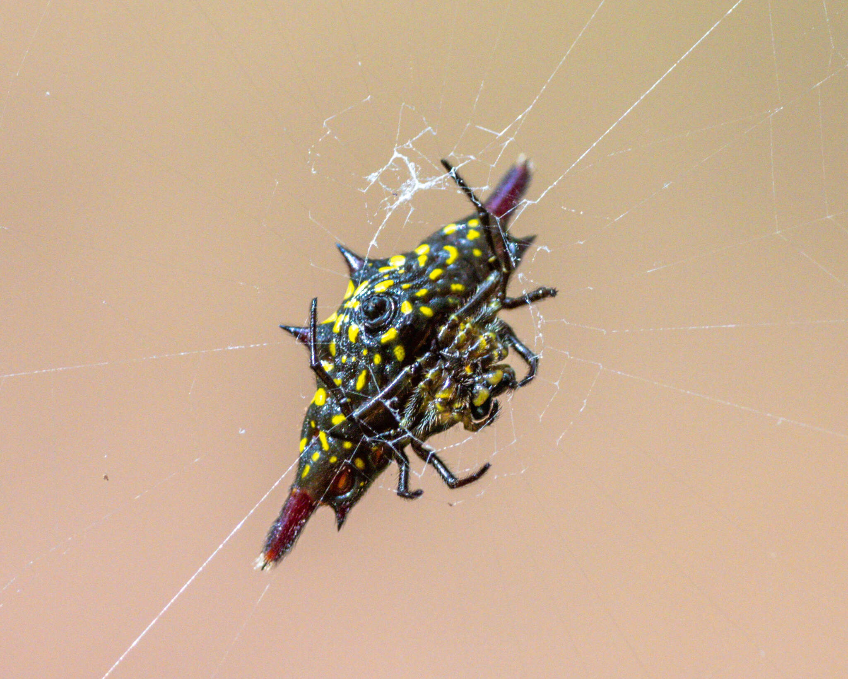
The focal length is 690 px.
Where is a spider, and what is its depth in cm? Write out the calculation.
Pixel: (409, 361)
Edges: (263, 568), (527, 164)
Apparent size = sqrt((527 - 263)**2 + (568 - 164)**2) = 483 px
Physical size ~ 1.4 cm
Distance = focal length * physical size / apparent size = 690 * 1.4 / 483 = 2.0 cm
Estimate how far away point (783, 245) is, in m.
0.02
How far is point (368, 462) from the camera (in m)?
0.02
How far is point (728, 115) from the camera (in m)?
0.02
